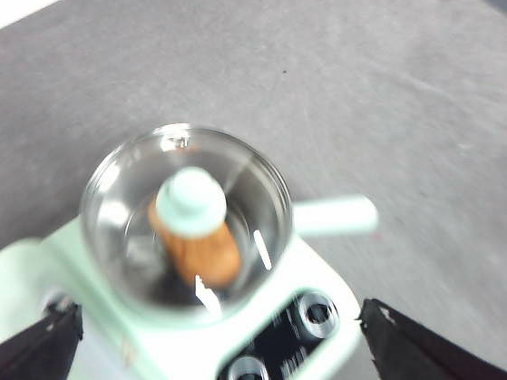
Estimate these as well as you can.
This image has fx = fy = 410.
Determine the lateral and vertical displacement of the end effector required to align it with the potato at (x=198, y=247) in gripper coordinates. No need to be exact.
Left 20 millimetres; down 58 millimetres.
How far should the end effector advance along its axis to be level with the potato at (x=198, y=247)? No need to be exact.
172 millimetres.
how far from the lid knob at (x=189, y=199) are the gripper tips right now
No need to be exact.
154 millimetres.
